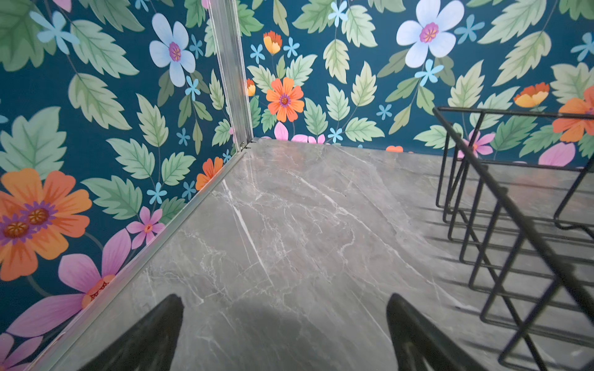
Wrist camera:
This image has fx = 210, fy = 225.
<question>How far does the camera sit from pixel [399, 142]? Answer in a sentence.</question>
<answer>In this image, the depth of pixel [399, 142] is roughly 429 millimeters.</answer>
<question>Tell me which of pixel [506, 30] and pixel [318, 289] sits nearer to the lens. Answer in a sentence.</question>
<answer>Between pixel [506, 30] and pixel [318, 289], the one more in the foreground is pixel [318, 289].</answer>
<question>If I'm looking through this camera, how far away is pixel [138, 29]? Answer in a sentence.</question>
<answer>Measured from the camera, pixel [138, 29] is 274 millimeters away.</answer>
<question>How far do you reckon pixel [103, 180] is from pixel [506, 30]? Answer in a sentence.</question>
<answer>A string stretched from pixel [103, 180] to pixel [506, 30] would measure 587 millimeters.</answer>
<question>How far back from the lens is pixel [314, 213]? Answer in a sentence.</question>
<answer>Pixel [314, 213] sits 286 millimeters from the camera.</answer>
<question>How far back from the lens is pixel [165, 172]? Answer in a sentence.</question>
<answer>Pixel [165, 172] sits 343 millimeters from the camera.</answer>
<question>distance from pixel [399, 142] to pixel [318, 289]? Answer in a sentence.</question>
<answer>The straight-line distance between pixel [399, 142] and pixel [318, 289] is 353 millimeters.</answer>
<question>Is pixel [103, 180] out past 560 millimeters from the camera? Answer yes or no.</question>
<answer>No.</answer>
